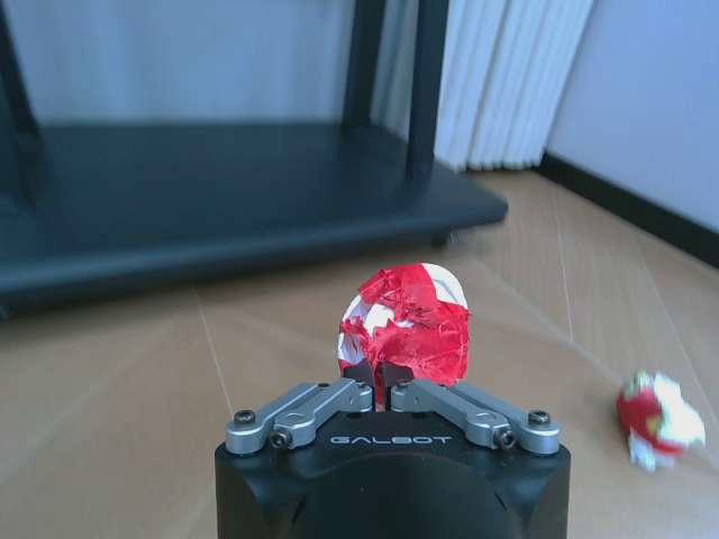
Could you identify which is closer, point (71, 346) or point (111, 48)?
point (71, 346)

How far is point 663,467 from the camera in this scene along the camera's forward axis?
0.402 m

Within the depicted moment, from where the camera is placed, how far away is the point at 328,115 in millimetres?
908

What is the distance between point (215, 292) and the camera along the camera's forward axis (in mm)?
521

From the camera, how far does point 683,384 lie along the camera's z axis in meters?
0.503

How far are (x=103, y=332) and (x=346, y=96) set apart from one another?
0.593 metres

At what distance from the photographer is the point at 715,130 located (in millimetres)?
742

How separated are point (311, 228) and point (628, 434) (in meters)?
0.385

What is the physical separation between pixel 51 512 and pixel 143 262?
0.692ft

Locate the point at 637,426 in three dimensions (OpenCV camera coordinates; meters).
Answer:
(0.263, 0.143, 0.403)

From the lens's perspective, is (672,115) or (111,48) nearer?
(111,48)

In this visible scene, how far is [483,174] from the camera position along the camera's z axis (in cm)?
99.9

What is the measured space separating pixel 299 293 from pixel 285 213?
0.324 ft

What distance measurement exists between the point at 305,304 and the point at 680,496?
405 mm

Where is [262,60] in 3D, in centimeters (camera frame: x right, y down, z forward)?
(-16.5, -38.6, 79.5)

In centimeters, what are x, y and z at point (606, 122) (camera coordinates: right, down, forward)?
(51.7, -30.6, 89.1)

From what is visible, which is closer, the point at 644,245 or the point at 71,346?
the point at 71,346

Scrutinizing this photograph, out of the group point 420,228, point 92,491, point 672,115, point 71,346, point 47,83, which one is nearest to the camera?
point 92,491

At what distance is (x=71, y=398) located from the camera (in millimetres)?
376

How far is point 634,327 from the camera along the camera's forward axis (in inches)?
23.04

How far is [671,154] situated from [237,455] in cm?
95.7

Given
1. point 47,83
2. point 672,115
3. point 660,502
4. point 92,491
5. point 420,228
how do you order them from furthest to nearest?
point 672,115, point 47,83, point 420,228, point 660,502, point 92,491

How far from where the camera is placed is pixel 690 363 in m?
0.537
